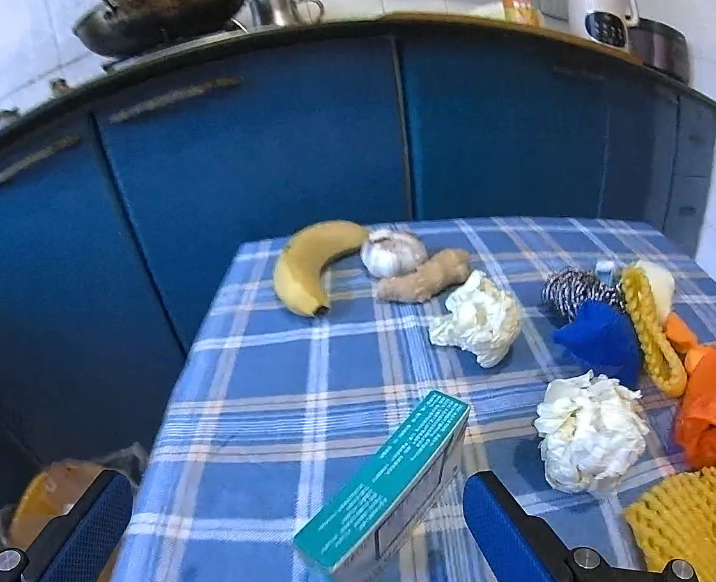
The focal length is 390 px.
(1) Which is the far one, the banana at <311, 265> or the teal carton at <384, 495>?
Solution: the banana
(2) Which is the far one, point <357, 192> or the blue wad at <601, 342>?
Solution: point <357, 192>
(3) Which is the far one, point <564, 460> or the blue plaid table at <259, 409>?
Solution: the blue plaid table at <259, 409>
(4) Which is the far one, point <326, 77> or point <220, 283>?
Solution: point <220, 283>
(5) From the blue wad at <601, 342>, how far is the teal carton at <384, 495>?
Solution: 15.4 cm
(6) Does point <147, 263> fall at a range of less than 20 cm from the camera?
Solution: no
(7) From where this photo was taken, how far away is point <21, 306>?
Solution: 39.6 cm
